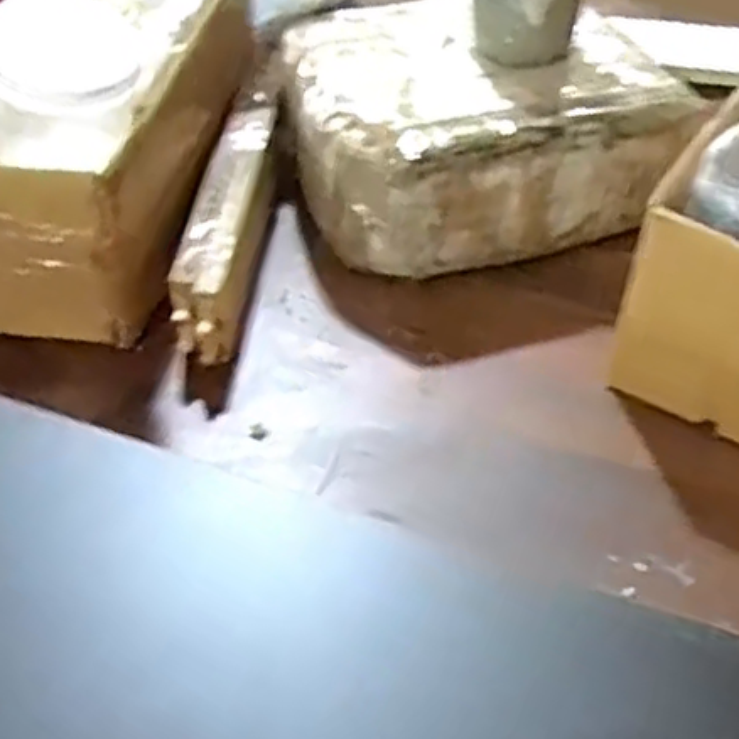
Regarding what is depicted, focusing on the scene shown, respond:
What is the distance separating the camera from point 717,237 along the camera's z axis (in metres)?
0.509

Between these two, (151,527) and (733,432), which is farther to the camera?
(733,432)

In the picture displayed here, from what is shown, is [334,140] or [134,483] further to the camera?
[334,140]

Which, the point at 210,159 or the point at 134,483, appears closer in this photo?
the point at 134,483

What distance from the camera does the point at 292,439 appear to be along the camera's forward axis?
1.883 ft

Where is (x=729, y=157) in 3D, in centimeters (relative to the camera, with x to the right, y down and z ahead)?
(17.5, -10.3, 52.2)

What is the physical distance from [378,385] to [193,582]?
6.45 inches

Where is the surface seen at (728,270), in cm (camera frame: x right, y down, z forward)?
(17.1, -4.7, 51.3)

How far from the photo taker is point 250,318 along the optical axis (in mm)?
634

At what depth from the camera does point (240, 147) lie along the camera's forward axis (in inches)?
26.45

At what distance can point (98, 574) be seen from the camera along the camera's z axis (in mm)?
488

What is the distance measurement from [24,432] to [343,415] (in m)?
0.187

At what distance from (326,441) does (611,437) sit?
157mm

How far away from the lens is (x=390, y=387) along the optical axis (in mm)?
604

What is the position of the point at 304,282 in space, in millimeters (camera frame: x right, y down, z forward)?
(-42, -56, 660)

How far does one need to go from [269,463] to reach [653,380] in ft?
0.703

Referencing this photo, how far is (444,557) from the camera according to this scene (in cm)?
54.5

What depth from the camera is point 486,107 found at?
619 mm

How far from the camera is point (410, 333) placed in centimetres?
63.5

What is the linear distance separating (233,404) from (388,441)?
9.1cm

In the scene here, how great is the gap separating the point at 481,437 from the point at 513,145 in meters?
0.173

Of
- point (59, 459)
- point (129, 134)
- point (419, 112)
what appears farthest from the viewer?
point (419, 112)

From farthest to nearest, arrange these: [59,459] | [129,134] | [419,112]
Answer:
[419,112] > [129,134] > [59,459]
